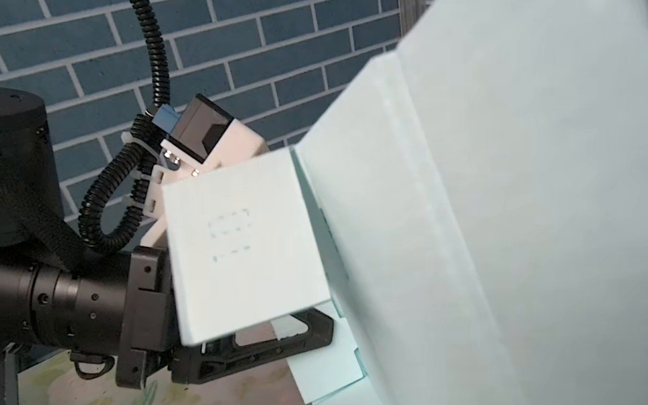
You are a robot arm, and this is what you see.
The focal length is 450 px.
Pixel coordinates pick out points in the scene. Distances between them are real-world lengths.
What distance is there between point [246, 244] and point [443, 224]? Tell me briefly. -> approx 2.4 inches
What distance is there between point [199, 144] and point [187, 44]? Tell me briefly. -> approx 17.1 inches
What distance is there between point [640, 108] and point [365, 199]? Tell me briefly. -> approx 2.5 inches
